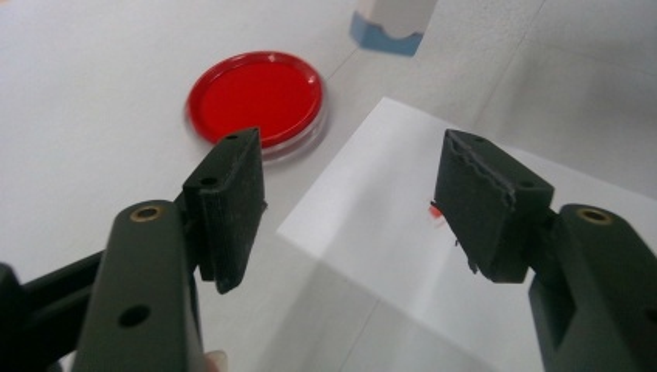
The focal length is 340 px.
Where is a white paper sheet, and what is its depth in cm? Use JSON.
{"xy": [403, 256], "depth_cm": 14.7}
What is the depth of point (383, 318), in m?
0.13
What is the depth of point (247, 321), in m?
0.14
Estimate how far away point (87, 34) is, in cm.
25.5
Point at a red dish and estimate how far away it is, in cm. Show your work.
Pixel: (256, 96)
Endpoints: (198, 78), (321, 126)
Size in pixels = sqrt((321 - 198)^2 + (126 - 78)^2) = 132 px
Real size: about 7.7 cm
Distance from the camera = focal length * real size / size in pixels = 340 * 7.7 / 132 = 19.8 cm
